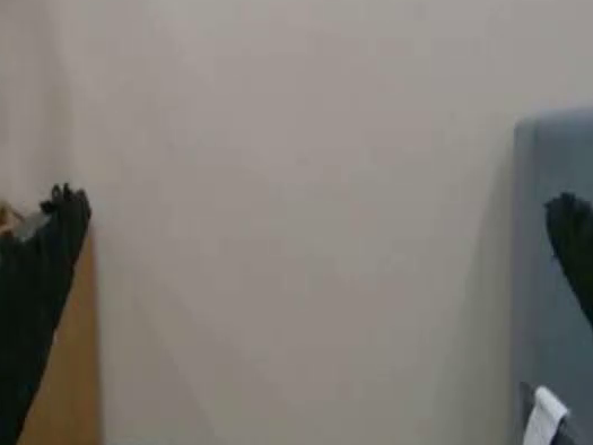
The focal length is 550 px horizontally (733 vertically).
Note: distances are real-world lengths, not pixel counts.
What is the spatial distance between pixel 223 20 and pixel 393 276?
1.676 feet

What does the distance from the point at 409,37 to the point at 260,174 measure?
35.1 centimetres

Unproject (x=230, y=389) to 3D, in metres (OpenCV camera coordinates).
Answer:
(-0.138, 0.260, 1.149)

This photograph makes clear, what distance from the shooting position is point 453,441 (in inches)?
43.83

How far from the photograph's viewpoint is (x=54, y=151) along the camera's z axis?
1.149 metres

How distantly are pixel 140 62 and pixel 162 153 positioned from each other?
14.6cm

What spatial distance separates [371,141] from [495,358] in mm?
398

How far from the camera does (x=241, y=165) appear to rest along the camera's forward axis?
3.655 feet

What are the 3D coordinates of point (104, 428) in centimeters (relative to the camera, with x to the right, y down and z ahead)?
(-41.8, 33.6, 118.2)

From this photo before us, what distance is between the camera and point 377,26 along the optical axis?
3.506 ft

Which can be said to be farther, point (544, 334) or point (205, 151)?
point (205, 151)

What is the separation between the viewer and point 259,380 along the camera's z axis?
1.141 meters

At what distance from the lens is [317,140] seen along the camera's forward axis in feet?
3.596

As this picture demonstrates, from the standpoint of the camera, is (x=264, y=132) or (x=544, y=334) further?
(x=264, y=132)

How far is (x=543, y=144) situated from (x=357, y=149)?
33.2cm

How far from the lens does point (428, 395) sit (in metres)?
1.112

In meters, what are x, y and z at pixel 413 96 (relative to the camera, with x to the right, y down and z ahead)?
(0.225, -0.182, 1.072)

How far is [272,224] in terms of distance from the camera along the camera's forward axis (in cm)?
111.6

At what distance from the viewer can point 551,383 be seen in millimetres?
846

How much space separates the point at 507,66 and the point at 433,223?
0.260m
